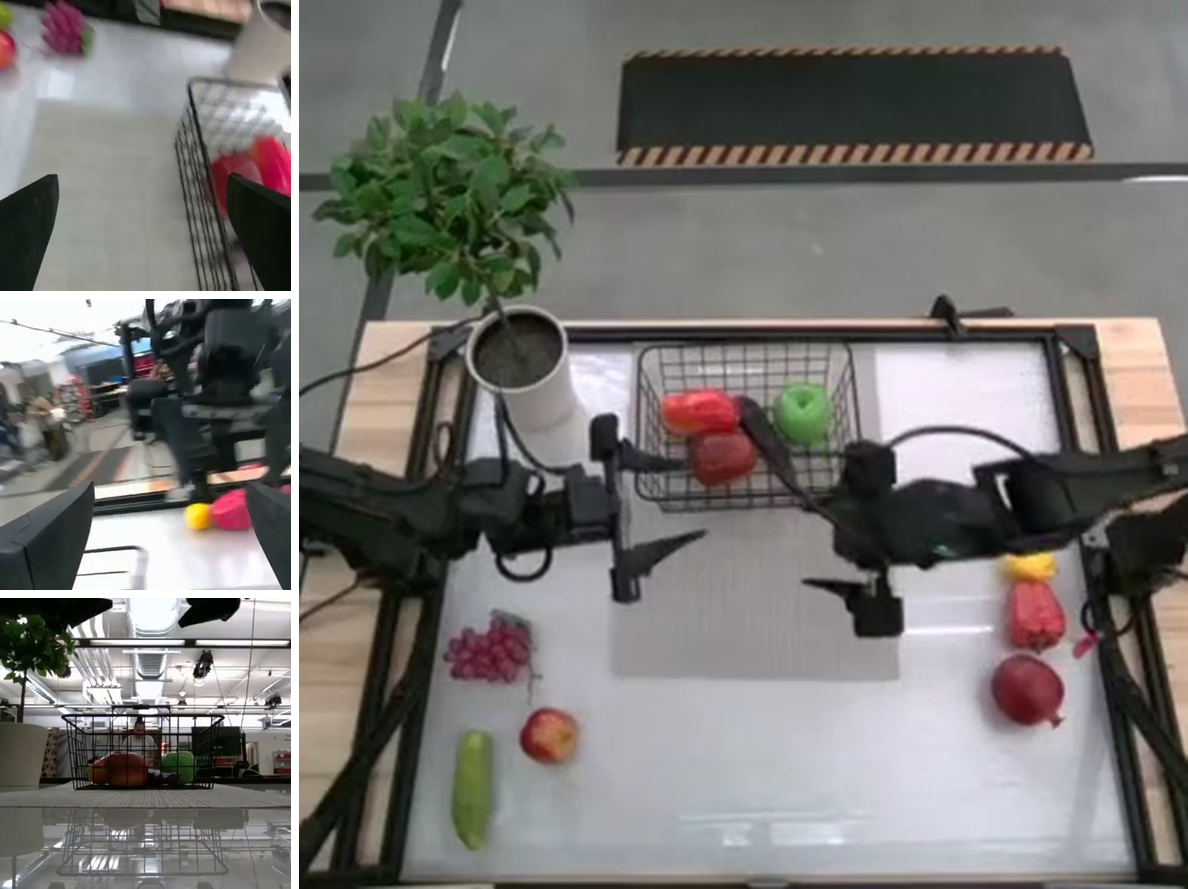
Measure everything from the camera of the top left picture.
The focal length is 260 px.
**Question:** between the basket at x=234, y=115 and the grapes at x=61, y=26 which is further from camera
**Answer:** Measured from the camera, the farther of the basket at x=234, y=115 and the grapes at x=61, y=26 is the basket.

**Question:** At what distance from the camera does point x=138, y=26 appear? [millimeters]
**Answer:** From where the picture was taken, point x=138, y=26 is about 548 mm away.

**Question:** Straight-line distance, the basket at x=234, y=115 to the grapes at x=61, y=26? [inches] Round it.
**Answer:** Measured point to point, the basket at x=234, y=115 and the grapes at x=61, y=26 are 13 in apart.

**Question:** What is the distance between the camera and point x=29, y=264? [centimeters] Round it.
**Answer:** The estimated depth of point x=29, y=264 from the camera is 8 cm.

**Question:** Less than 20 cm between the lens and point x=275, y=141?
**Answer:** no

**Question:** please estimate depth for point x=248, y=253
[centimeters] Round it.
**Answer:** The camera sees point x=248, y=253 at a depth of 9 cm.

